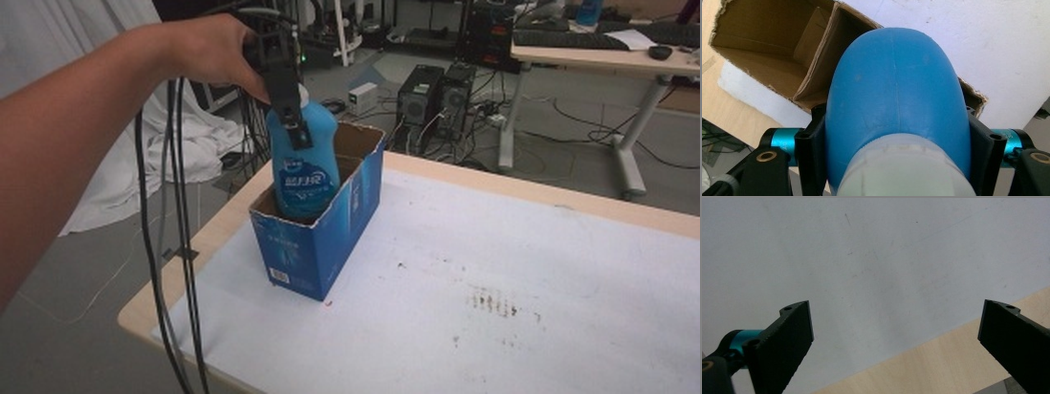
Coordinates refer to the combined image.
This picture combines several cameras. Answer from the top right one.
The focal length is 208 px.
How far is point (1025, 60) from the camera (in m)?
0.312
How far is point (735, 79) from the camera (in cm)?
37.4
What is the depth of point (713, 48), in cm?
19.4
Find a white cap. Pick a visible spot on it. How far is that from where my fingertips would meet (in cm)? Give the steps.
Where the fingertips would meet: at (891, 124), depth ≈ 11.2 cm
White cap: at (906, 189), depth ≈ 5.1 cm
Forward = object depth - fingertip depth = 5.1 - 11.2 = -6.1 cm
Right of the fingertips ≈ -0.2 cm
Down from the fingertips ≈ 1.2 cm
Total distance = √(forward² + right² + down²) = √((-6.1)² + (-0.2)² + 1.2²) = 6.2 cm
